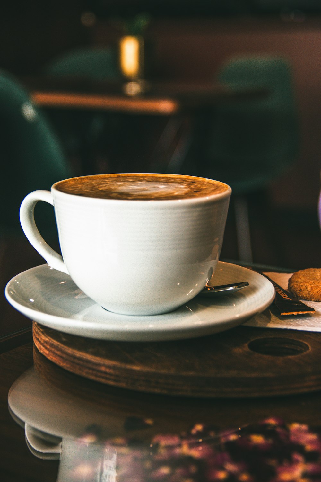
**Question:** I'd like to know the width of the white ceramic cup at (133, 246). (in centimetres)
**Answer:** Probably around 10.6 centimetres.

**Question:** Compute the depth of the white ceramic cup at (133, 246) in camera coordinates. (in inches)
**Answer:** The depth is 18.3 inches.

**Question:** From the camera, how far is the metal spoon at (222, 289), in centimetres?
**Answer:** The camera is 51.3 centimetres from the metal spoon at (222, 289).

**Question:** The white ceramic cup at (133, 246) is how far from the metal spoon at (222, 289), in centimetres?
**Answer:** My estimate is 7.5 centimetres.

